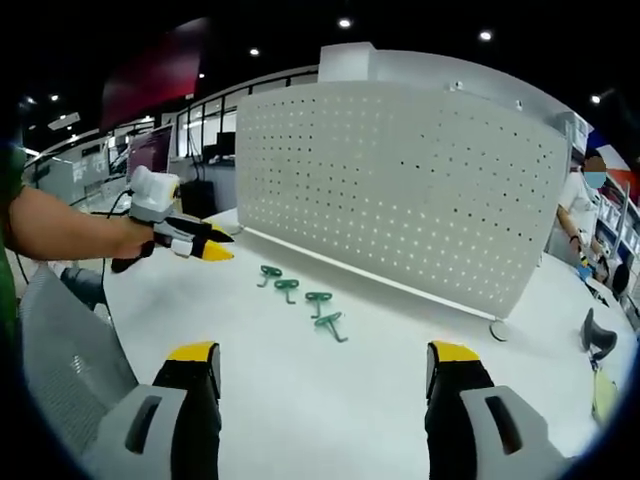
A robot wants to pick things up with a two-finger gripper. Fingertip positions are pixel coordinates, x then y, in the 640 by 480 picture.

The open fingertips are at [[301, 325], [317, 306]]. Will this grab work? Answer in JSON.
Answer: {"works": false, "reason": "misses"}

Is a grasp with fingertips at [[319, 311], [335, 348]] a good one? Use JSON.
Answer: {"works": true}

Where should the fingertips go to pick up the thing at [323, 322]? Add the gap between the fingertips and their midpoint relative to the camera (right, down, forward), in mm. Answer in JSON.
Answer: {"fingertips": [[319, 313], [349, 338]], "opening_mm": 64, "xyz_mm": [15, 114, 296]}

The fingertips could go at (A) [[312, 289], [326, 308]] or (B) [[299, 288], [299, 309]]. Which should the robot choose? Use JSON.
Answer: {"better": "A", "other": "misses"}

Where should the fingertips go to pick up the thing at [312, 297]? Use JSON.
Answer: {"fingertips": [[301, 298], [334, 300]]}

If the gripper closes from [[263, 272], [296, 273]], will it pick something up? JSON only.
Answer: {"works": false, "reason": "misses"}

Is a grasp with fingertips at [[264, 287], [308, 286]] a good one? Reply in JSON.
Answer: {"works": true}

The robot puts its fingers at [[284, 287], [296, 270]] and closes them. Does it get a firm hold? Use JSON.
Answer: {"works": false, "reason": "misses"}

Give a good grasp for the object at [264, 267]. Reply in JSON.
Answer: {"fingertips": [[262, 281], [276, 265]]}

